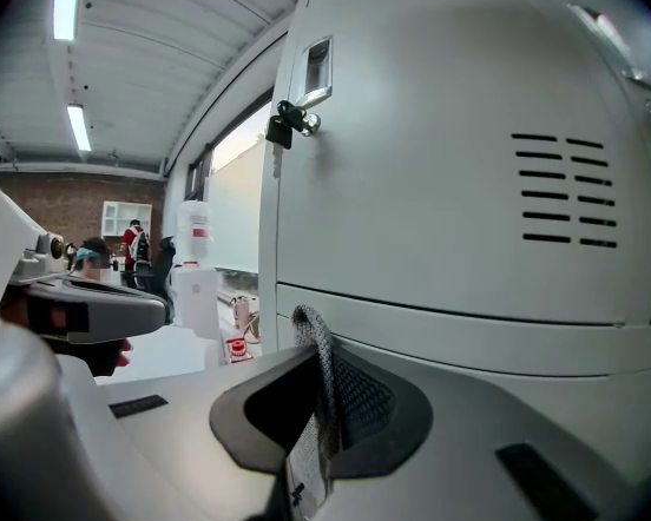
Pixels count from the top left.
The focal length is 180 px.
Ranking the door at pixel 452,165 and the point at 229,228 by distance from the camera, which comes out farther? The point at 229,228 is further.
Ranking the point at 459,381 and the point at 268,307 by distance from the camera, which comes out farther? The point at 268,307 is further.
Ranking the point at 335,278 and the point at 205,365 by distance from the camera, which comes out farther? The point at 205,365 is further.
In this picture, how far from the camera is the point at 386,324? Somewhere near 0.104 metres.
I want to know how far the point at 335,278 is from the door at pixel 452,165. About 0.102 metres apart.
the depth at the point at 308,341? About 0.113 metres from the camera.
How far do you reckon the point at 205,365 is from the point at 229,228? Roughly 1.770 metres in a straight line.
